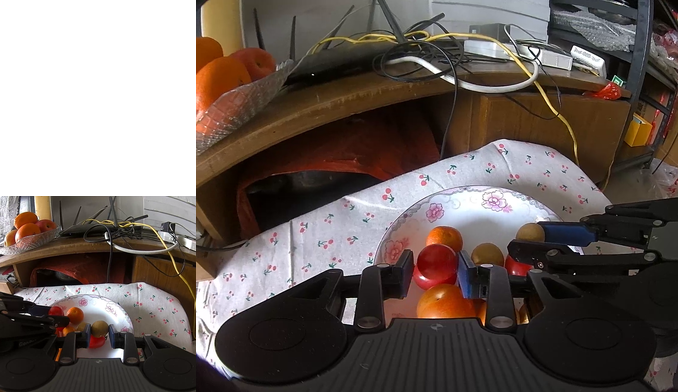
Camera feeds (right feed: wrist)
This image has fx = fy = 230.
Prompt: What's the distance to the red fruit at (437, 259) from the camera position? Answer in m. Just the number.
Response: 0.137

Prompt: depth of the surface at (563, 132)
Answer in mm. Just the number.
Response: 314

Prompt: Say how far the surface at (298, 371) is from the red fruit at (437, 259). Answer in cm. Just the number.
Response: 10.7

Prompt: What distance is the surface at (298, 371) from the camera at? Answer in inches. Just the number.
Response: 1.4

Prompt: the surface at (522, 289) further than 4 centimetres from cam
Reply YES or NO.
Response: YES.

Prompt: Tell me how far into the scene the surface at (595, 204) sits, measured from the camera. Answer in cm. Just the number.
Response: 23.8

